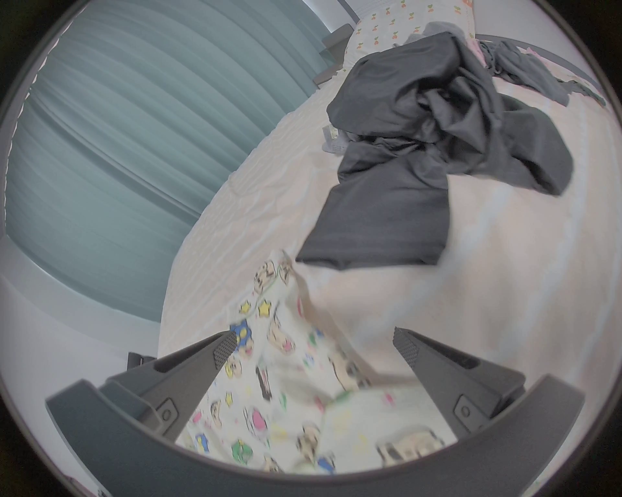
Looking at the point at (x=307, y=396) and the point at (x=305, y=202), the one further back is the point at (x=305, y=202).
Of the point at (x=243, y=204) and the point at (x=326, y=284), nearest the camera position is the point at (x=326, y=284).
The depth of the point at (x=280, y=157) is 0.433 metres.
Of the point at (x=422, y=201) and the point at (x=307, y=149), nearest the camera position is the point at (x=422, y=201).
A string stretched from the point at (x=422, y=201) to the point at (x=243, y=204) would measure 0.436 metres.
